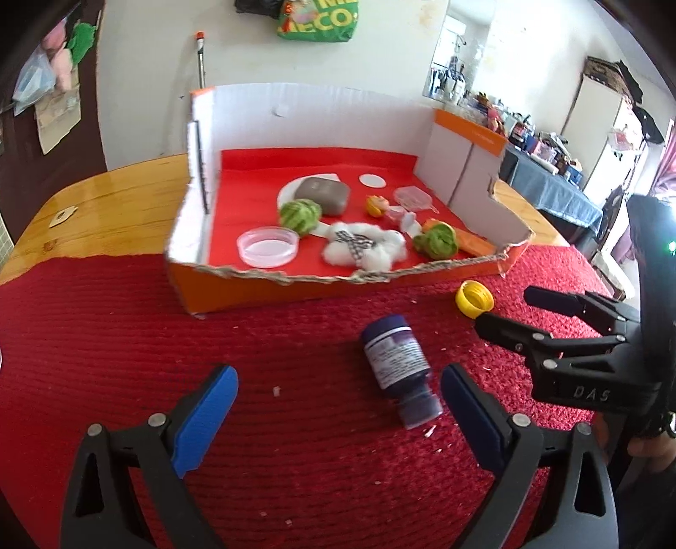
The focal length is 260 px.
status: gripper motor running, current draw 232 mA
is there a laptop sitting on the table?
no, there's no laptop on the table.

is the red mat at [126, 338] closer than 19 cm to the camera
Write 1 for yes and 0 for no.
1

Tell me the distance from the viewpoint to point [468, 342]. In cm, please. Leave out the unit.
16.5

Distance of point [310, 371] from the lens in cm? Leave out the unit.
13.7

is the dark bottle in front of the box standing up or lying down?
lying down

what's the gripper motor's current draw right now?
232 mA

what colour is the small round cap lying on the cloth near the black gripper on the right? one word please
yellow

